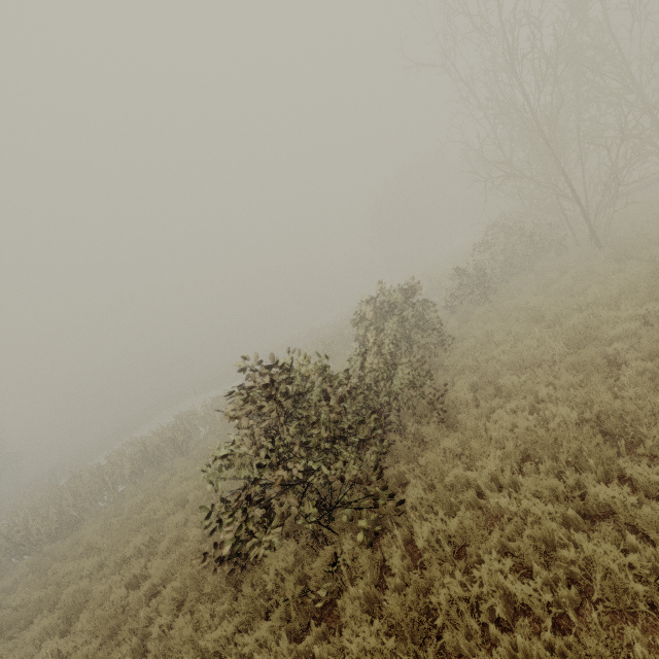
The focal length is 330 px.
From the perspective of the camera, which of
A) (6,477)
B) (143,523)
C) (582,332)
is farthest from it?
(6,477)

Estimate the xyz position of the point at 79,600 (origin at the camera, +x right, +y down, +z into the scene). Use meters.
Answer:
(-6.05, 6.57, 7.98)

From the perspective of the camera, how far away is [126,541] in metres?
10.1

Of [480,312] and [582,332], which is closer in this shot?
[582,332]

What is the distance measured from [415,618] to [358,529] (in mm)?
2054

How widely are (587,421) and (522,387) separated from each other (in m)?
1.39

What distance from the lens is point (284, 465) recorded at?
20.6 ft

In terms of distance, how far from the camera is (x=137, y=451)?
17.7 meters

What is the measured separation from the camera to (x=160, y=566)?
24.4ft

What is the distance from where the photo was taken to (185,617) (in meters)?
5.97

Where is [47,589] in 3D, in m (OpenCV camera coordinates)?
(-8.91, 8.22, 10.42)

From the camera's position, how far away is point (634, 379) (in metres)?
5.54

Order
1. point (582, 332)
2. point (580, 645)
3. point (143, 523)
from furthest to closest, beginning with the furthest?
1. point (143, 523)
2. point (582, 332)
3. point (580, 645)

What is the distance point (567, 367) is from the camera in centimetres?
694

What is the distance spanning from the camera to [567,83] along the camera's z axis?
18141 millimetres

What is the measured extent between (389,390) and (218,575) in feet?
17.2

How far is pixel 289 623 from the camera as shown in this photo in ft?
16.2

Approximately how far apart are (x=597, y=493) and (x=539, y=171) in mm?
16233

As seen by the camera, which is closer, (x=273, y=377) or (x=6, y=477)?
(x=273, y=377)

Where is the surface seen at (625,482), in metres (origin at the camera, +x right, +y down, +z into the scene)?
(4.10, 2.12, 4.57)

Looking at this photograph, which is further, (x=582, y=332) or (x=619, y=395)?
(x=582, y=332)
